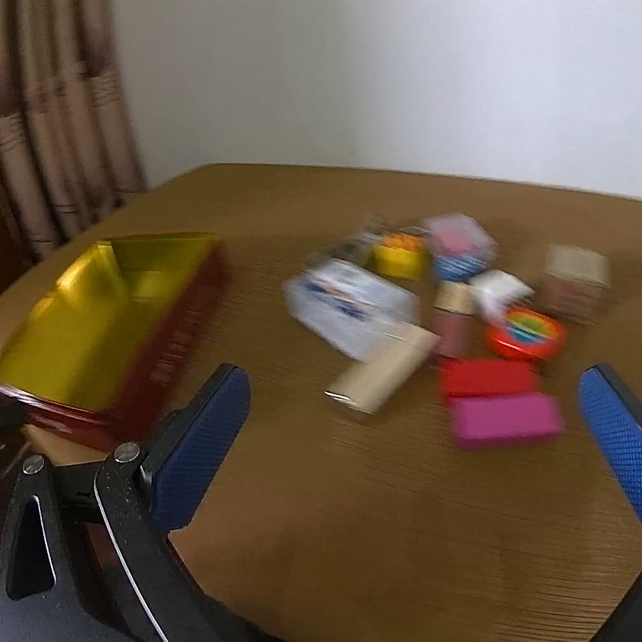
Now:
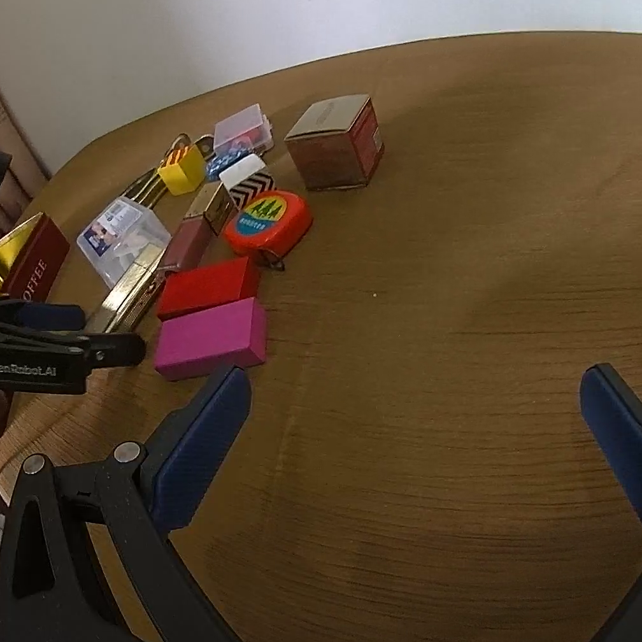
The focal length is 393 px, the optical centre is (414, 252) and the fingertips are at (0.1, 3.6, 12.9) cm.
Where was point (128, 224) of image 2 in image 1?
[380, 297]
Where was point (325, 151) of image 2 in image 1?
[580, 294]
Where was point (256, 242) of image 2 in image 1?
[534, 351]
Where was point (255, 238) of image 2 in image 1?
[533, 348]
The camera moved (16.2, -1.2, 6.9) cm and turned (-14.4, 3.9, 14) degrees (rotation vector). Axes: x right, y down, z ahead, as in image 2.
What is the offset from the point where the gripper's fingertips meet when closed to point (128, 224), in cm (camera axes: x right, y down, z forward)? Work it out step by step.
In image 1: (380, 297)
Lens distortion: too large to triangulate
Estimated depth ≈ 24.0 cm
Right of the camera ≈ -21.8 cm
Down from the camera ≈ -2.1 cm
From the fingertips = (right, down, depth) - fingertips = (-21.8, -2.1, 24.0) - (0.1, 3.6, 12.9) = (-21.9, -5.7, 11.1) cm
Between the fingers? no
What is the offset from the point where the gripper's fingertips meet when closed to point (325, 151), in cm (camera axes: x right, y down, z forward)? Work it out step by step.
In image 1: (580, 294)
Lens distortion: too large to triangulate
Estimated depth ≈ 23.1 cm
Right of the camera ≈ -5.5 cm
Down from the camera ≈ -6.2 cm
From the fingertips = (right, down, depth) - fingertips = (-5.5, -6.2, 23.1) - (0.1, 3.6, 12.9) = (-5.6, -9.8, 10.2) cm
Between the fingers? no
